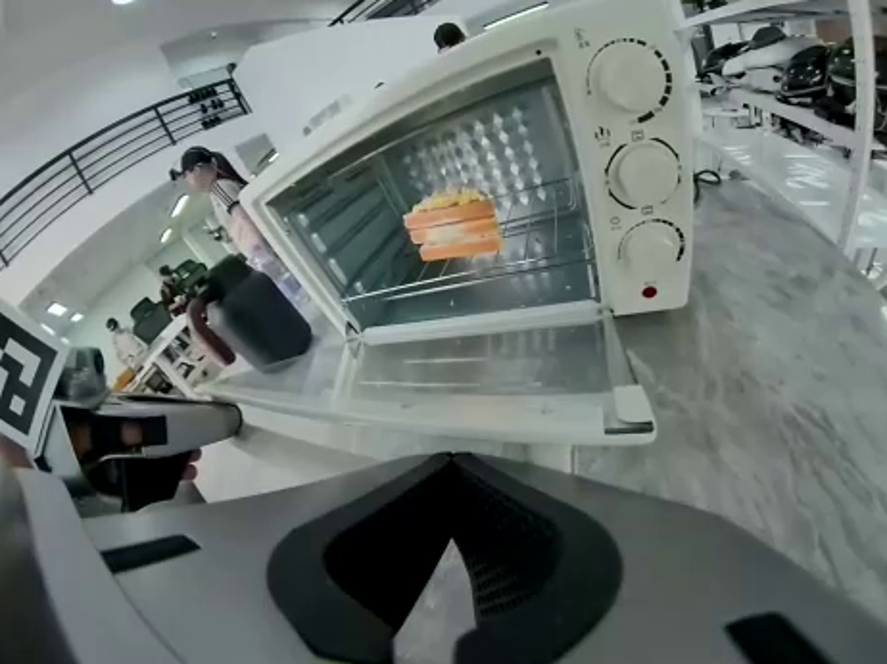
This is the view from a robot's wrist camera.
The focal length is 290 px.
At what distance from the camera does the food near [450, 223] appear?
Close to 29.7 cm.
Please determine how far apart the food near [450, 223] and the toaster oven near [544, 110] are.
The distance is about 23.9 cm.
Looking at the food near [450, 223], how wide is it?
I'd estimate 7.1 cm.
Estimate depth: the toaster oven.
Maybe 35.3 cm.
